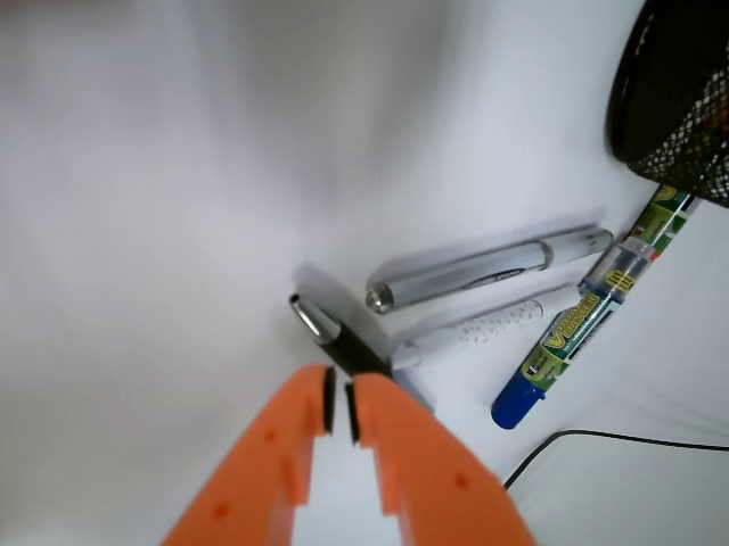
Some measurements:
Prompt: Does this frame include the holder? (Y/N)
Response: Y.

Prompt: How far into the scene is the dark pen, counting from the camera, in millimeters?
Response: ~98 mm.

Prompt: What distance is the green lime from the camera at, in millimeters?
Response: This image doesn't seem to have a green lime in it.

